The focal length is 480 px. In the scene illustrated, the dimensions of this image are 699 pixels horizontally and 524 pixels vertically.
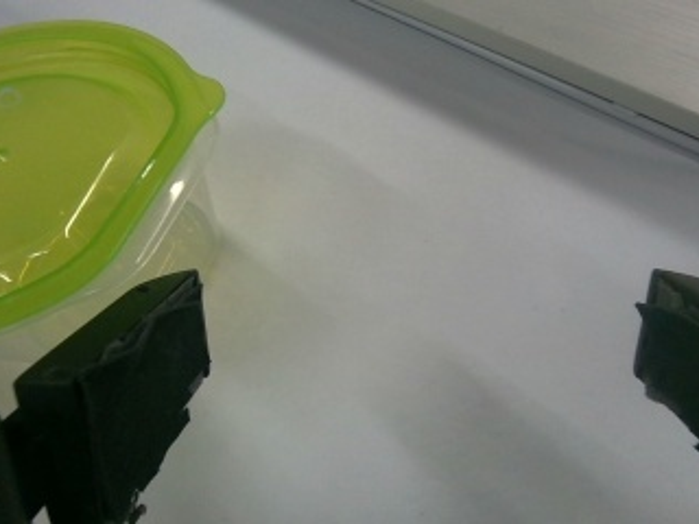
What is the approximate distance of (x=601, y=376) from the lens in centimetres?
13.6

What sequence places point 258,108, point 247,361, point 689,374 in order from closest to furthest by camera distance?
point 689,374 → point 247,361 → point 258,108

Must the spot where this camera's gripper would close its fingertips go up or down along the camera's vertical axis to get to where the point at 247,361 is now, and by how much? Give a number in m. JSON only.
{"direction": "down", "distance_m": 0.023}

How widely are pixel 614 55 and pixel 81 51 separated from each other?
0.19 metres

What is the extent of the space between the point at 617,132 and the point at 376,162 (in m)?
0.10

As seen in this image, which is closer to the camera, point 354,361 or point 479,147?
point 354,361

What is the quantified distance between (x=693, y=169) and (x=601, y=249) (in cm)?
5.2

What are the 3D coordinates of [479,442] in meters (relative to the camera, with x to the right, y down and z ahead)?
(0.037, 0.051, 0.132)

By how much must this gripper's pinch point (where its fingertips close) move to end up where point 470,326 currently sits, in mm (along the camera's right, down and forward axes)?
(23, 12, 38)

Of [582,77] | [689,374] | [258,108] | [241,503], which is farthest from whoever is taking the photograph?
[258,108]

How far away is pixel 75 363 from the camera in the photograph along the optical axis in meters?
0.06

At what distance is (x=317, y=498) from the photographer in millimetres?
131

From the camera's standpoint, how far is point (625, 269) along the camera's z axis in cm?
15.1

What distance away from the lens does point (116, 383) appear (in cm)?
6.6

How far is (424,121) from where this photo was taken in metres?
0.20

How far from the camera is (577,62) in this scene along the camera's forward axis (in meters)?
0.18

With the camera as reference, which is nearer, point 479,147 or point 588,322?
point 588,322

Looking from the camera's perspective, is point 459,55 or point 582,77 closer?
point 582,77

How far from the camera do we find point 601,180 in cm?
17.0

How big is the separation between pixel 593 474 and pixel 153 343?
0.12 m

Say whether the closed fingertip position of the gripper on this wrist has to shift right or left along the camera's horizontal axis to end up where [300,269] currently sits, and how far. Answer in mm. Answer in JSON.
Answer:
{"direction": "left", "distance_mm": 33}

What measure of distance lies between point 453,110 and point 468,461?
13.8 cm

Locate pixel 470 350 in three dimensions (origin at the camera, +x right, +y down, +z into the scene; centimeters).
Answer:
(3.8, 2.7, 14.5)

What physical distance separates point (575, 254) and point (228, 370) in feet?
0.40

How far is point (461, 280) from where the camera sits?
0.517 ft

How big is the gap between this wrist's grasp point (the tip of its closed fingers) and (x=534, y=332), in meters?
0.06

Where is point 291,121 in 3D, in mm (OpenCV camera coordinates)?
(-25, -61, 207)
